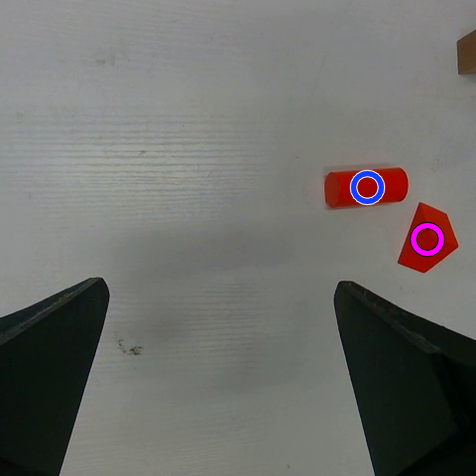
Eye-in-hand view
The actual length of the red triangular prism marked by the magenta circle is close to 0.05 m.
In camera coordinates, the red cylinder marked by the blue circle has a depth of 0.25 m.
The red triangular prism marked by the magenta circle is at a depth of 0.26 m.
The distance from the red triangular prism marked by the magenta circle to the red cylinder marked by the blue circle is 0.06 m.
